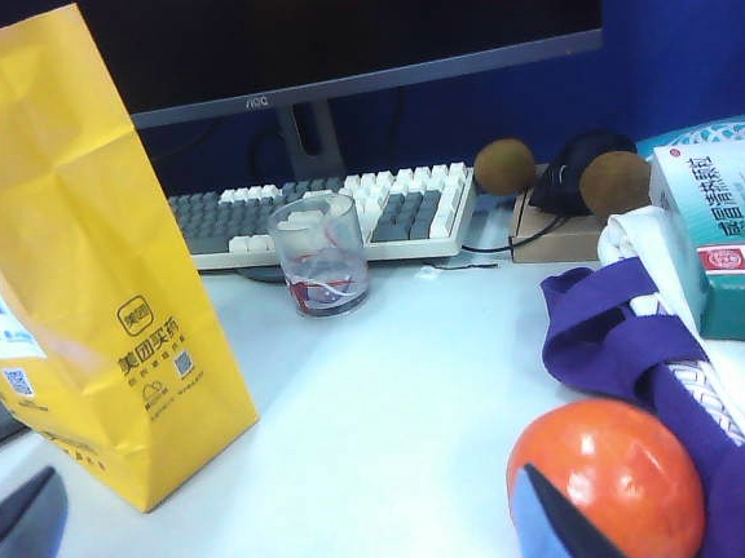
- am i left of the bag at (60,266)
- no
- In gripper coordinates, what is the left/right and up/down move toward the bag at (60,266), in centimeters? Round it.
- Shift 14 cm left and 9 cm down.
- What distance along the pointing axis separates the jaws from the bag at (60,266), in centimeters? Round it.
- 19 cm more.
